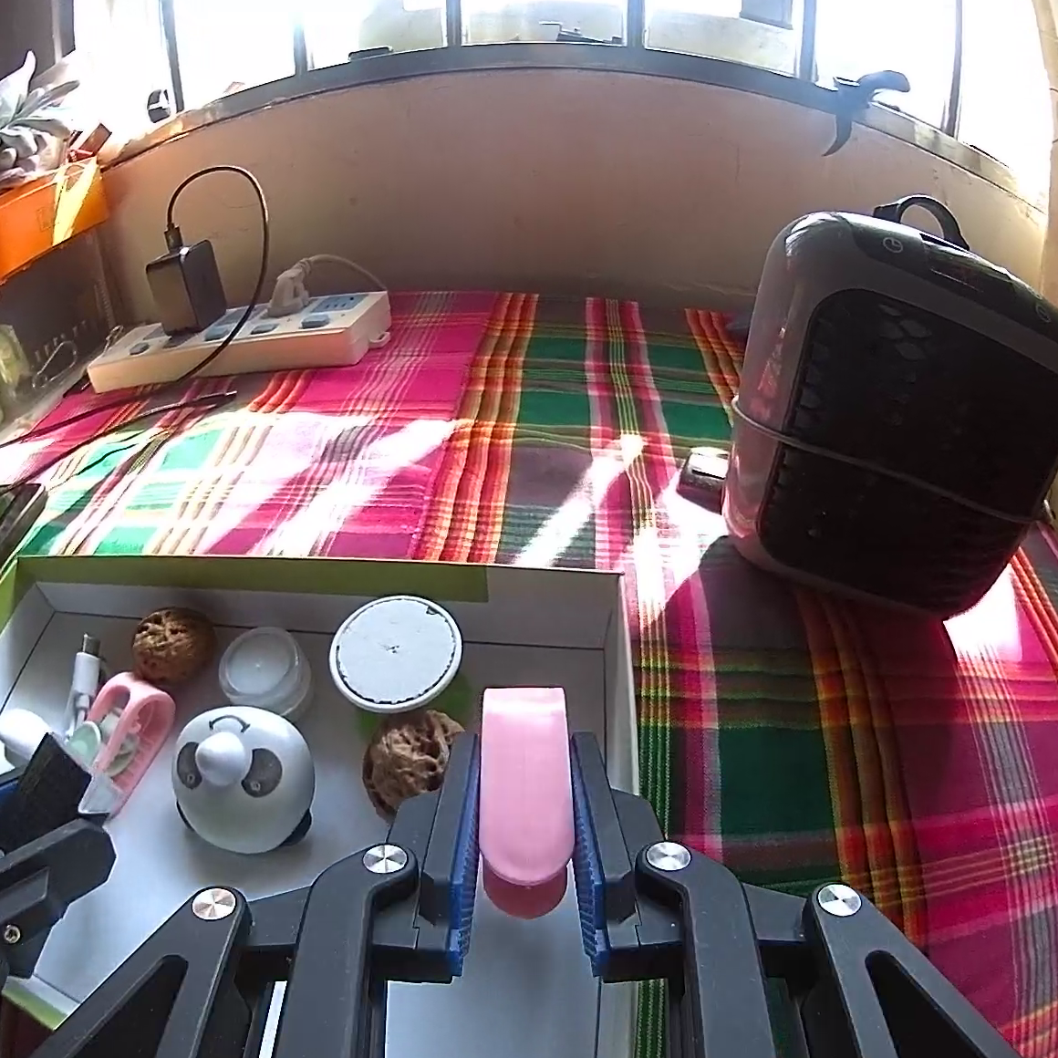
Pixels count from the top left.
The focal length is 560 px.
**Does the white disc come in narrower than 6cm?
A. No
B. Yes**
B

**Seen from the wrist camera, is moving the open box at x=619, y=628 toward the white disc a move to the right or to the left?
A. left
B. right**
A

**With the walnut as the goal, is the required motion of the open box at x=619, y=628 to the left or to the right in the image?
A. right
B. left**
B

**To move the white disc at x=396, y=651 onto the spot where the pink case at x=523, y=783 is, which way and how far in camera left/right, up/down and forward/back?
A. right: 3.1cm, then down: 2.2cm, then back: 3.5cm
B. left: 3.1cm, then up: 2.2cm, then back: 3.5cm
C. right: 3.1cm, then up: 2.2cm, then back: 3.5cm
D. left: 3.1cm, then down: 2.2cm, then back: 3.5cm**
A

